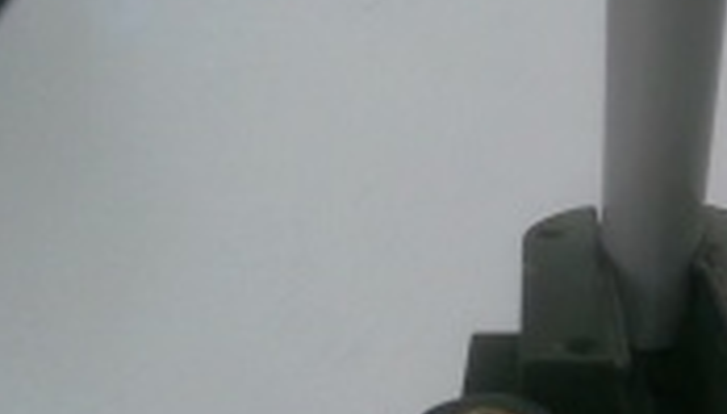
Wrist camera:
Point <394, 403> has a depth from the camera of 0.185 m.
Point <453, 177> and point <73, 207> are 0.140 m apart.
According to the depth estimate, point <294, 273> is 0.222 m from the camera.
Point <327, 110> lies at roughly 0.242 m from the camera.
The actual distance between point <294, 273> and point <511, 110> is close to 0.064 m.
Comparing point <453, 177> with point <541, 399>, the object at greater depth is point <453, 177>.
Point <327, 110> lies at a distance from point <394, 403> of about 0.087 m.
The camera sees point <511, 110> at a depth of 0.201 m.
